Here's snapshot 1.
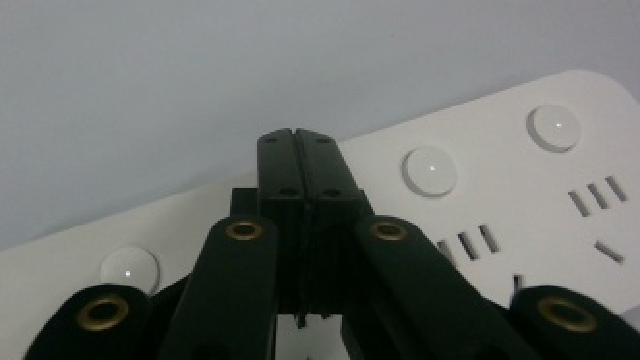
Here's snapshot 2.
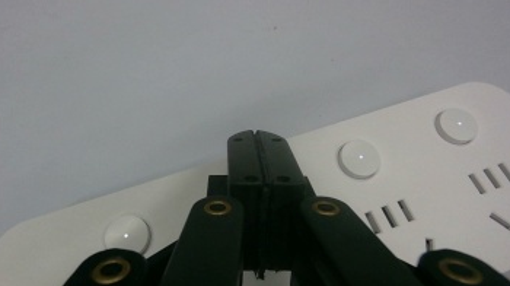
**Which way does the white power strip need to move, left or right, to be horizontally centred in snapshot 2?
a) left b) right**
a

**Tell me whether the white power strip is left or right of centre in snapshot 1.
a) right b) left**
a

